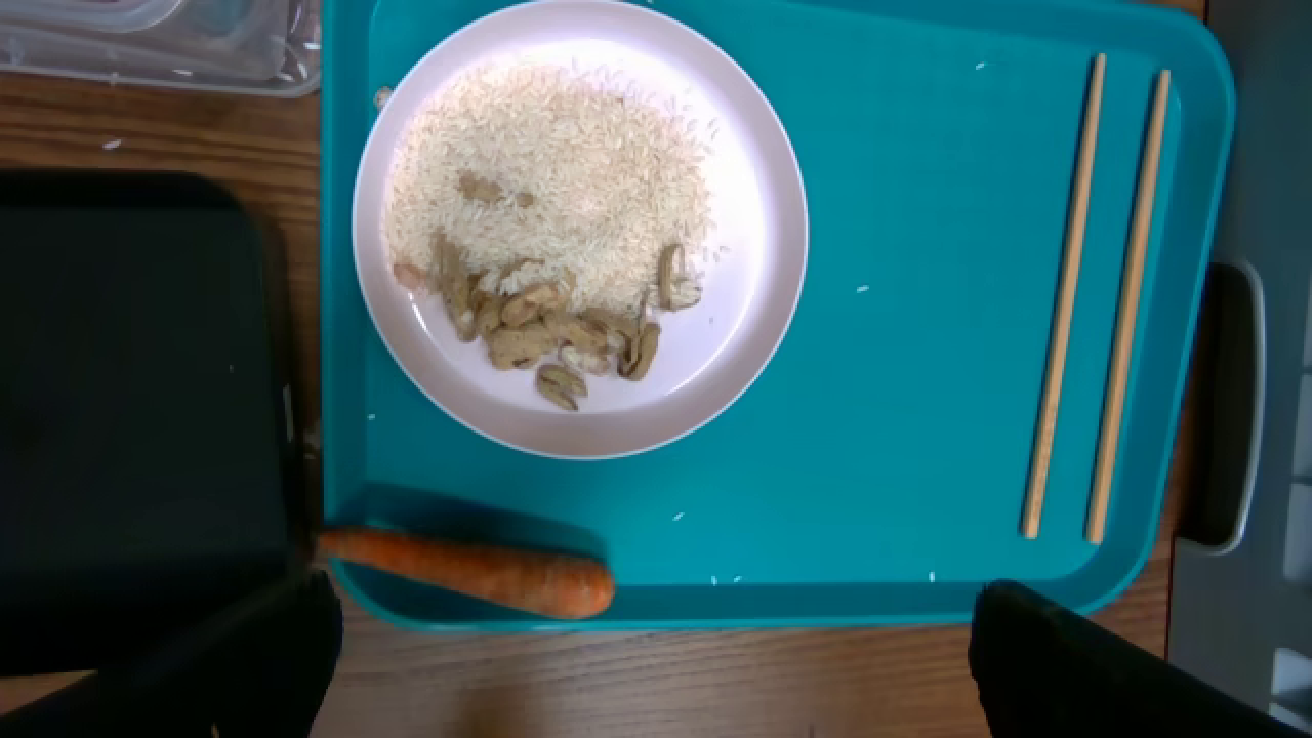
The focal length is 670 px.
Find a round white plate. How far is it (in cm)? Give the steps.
Location: (595, 33)
Opposite edges: (353, 229), (806, 229)
Span in pixels = 806 − 353 = 453 px
Physical span ≈ 18.5 cm
Distance from the camera = focal length × physical span ÷ span in pixels = 670 × 18.5 ÷ 453 = 27.4 cm
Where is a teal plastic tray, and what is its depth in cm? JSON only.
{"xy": [823, 513], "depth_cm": 33.0}
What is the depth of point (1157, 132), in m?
0.321
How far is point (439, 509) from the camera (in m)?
0.300
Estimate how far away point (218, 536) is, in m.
0.286
